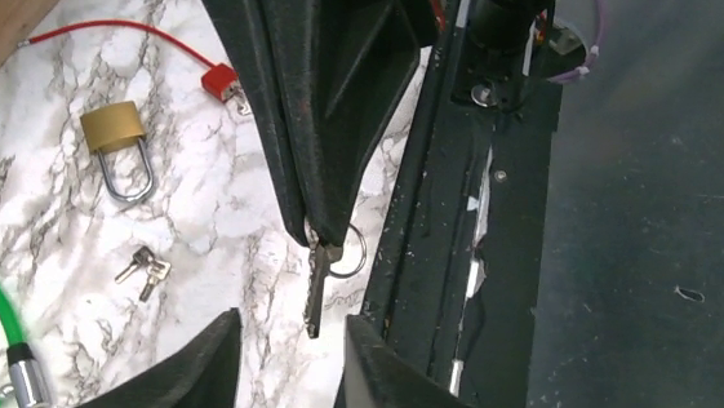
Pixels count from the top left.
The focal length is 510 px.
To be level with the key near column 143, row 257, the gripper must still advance 22.1cm.
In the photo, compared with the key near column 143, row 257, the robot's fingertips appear lower.
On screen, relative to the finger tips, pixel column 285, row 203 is higher.
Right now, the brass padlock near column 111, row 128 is 42.9cm from the gripper tips.
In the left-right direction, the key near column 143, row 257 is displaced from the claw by 15.0cm left.
